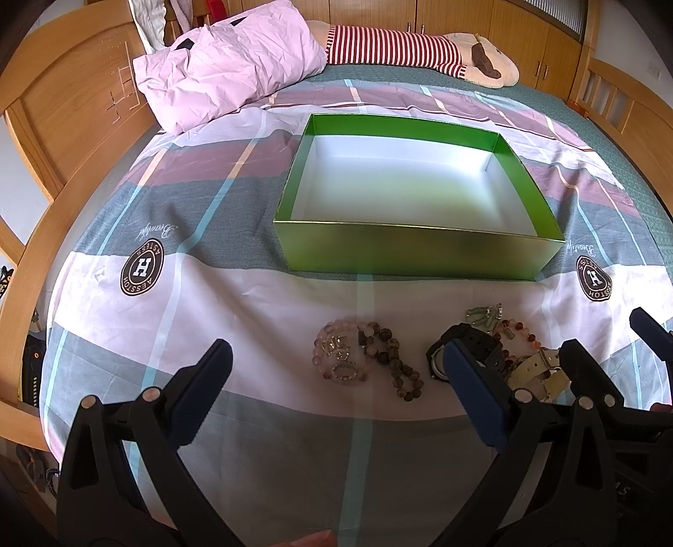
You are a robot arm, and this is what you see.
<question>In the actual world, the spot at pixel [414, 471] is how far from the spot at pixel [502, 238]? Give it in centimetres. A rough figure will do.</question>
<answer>21</answer>
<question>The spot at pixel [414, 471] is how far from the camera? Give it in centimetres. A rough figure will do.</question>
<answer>15</answer>
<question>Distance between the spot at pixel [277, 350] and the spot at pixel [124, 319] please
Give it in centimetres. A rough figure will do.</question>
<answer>20</answer>
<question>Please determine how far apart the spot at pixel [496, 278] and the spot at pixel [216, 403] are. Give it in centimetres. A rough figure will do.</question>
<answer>30</answer>
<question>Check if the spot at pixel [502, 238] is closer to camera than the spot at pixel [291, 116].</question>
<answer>Yes</answer>
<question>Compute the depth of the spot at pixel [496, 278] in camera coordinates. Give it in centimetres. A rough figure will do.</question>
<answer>24</answer>
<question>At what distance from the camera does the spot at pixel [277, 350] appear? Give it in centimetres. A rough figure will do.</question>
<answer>21</answer>
